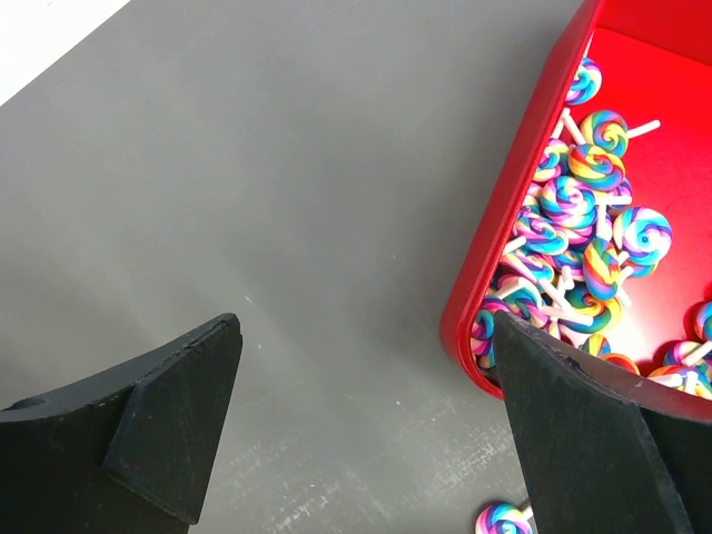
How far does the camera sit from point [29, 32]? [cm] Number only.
21.6
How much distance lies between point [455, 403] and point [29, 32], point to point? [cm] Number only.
28.0
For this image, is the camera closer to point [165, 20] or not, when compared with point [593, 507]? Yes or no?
no
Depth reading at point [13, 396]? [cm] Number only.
22.0
